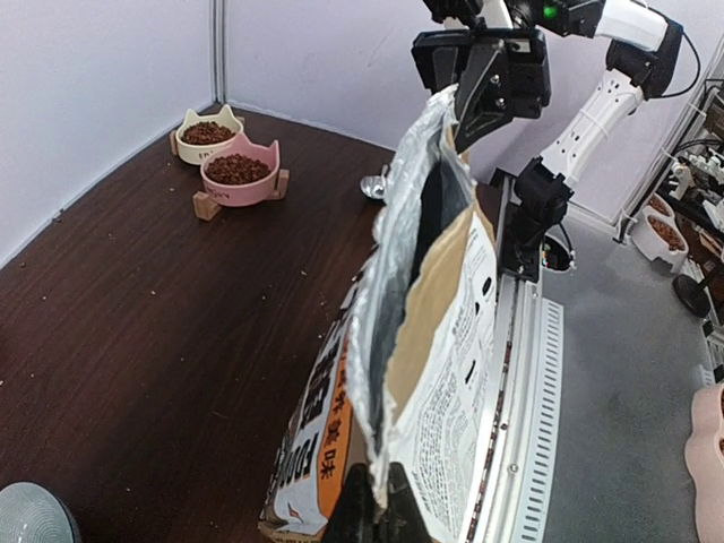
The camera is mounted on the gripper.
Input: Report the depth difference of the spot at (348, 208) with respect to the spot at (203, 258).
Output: About 4.6 inches
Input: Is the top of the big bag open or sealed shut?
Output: The top of the bag is open.
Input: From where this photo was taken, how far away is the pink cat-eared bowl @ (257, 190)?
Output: About 21.4 inches
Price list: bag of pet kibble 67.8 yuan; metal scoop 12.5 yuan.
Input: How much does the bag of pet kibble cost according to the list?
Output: 67.8 yuan
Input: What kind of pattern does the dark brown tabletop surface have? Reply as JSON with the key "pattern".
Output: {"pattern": "wood grain"}
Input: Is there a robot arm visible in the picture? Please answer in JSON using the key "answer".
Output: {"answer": "yes"}
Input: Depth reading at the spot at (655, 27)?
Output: About 12.4 inches
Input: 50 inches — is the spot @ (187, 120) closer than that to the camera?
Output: Yes
